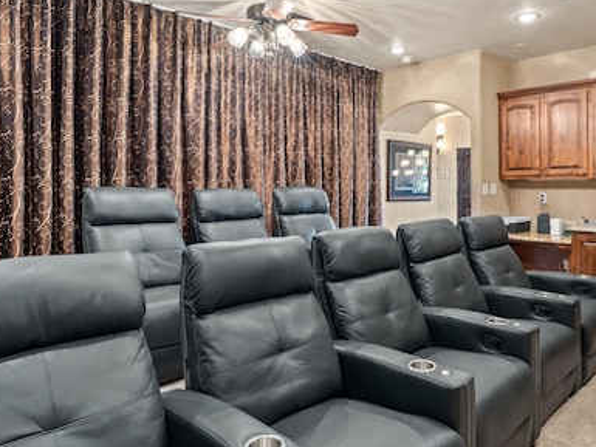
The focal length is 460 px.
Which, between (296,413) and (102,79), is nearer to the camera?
(296,413)

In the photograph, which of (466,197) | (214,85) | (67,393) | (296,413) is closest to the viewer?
(67,393)

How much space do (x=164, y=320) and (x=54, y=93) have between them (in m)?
1.95

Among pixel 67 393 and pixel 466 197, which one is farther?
pixel 466 197

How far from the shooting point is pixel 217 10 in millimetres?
4016

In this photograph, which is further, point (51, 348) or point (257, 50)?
point (257, 50)

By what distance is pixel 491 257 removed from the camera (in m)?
3.14

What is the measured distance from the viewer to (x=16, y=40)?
3.38m

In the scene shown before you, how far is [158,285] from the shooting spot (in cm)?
362

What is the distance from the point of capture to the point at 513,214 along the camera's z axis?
205 inches

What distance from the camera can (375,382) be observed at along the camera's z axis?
179 cm

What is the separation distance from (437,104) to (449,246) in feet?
10.6

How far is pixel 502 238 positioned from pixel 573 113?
2.09 metres

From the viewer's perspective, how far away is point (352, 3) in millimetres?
3608

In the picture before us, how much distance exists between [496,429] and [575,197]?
3813 mm

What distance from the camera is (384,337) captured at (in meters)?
2.16

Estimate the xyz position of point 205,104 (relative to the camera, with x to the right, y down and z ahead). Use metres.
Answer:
(-0.84, -1.12, 4.37)

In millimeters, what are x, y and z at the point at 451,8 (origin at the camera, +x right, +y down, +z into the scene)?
(1274, -1788, 3553)

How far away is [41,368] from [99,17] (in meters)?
3.15

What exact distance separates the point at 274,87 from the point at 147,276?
239cm

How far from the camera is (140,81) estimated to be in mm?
3968

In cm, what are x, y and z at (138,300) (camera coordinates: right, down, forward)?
(-50, 24, 160)

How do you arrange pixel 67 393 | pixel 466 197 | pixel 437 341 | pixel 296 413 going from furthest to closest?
pixel 466 197 > pixel 437 341 > pixel 296 413 > pixel 67 393
